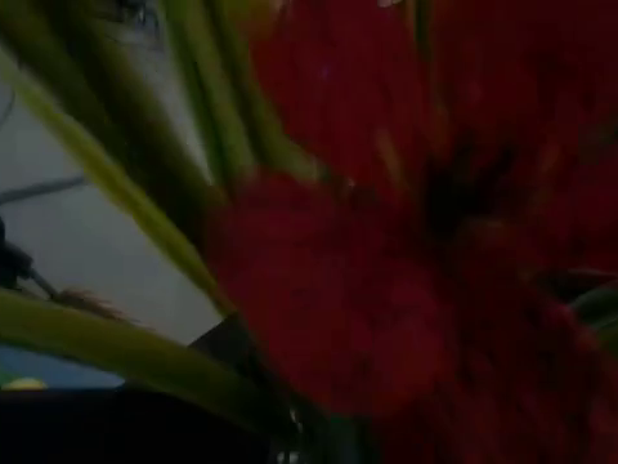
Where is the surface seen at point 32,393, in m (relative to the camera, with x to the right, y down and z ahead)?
(-0.024, 0.014, 0.037)

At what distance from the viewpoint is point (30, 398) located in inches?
1.42

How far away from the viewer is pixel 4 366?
1.000 ft

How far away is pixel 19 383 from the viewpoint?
29.3cm

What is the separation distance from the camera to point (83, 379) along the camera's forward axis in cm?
31.8

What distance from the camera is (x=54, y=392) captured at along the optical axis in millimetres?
37

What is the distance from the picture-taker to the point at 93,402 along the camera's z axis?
36 mm

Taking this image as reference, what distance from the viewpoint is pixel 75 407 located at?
0.036 m

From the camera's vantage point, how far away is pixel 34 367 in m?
0.314

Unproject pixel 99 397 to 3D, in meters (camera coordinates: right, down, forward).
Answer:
(-0.018, 0.014, 0.036)

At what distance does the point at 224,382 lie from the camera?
62 millimetres
